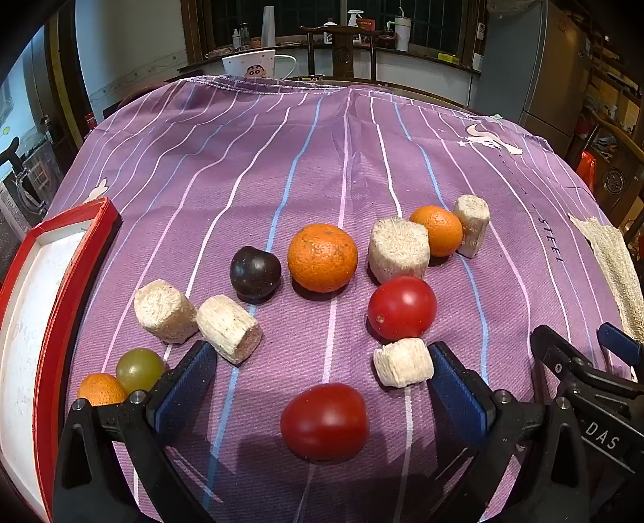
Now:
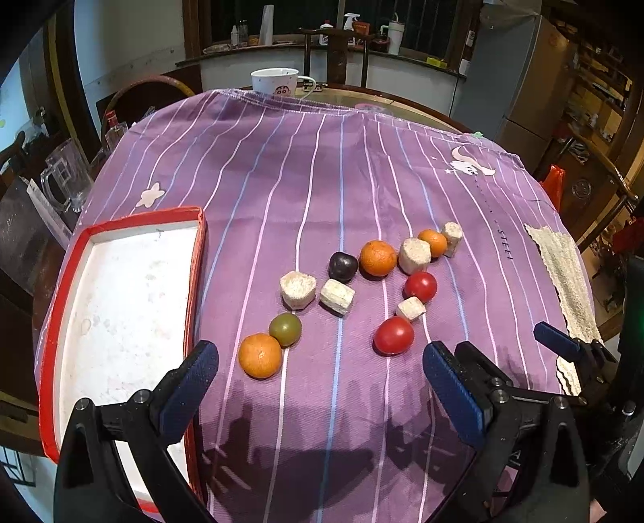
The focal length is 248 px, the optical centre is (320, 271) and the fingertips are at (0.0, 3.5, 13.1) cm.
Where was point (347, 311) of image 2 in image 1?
[239, 358]
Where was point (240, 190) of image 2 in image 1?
[170, 176]
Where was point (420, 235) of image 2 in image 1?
[413, 215]
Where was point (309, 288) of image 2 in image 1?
[168, 310]
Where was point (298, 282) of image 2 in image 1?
[155, 298]
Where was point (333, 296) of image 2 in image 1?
[209, 327]
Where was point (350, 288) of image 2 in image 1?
[252, 314]
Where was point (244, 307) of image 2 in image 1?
[117, 330]
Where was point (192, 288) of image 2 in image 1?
[59, 300]
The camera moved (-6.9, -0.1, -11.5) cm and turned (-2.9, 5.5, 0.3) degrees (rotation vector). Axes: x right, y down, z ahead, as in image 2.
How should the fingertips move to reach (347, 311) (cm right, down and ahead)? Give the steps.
Match in image 1: (239, 358)
Lens distortion: small
Corrected for the turn = (239, 358) rotated by (2.9, -5.5, -0.3) degrees = (214, 348)
Disparity in x = 214 - 347 = -133 px
Pixels from centre = 214 - 320 = -106 px
Depth = (focal length * move right - pixels from centre * move ahead) / disparity = (248 * (-6.9) - (-106) * (-11.5)) / (-133) = (-1711.2 - 1219) / (-133) = -2930.2 / (-133) = 22.0 cm
Right of the camera = (x - centre x) * depth / focal length = (347 - 320) * 22.0 / 248 = 2.4 cm
Down from the camera = (y - centre y) * depth / focal length = (311 - 271) * 22.0 / 248 = 3.5 cm
From the fingertips = (right, down, depth) - fingertips = (2.4, 3.5, 22.0) - (0.0, 3.5, 13.1) = (2.4, 0.0, 8.9) cm
If I closed now, would that point be between the fingertips? no
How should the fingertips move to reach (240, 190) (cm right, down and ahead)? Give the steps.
Match in image 1: (170, 176)
Lens distortion: too large to triangulate
Depth by eye: about 30.1 cm
Right of the camera: about -10.5 cm
Down from the camera: about -10.5 cm
From the fingertips = (right, down, depth) - fingertips = (-10.5, -10.5, 30.1) - (0.0, 3.5, 13.1) = (-10.5, -14.0, 17.0) cm
If I closed now, would that point be between the fingertips? no
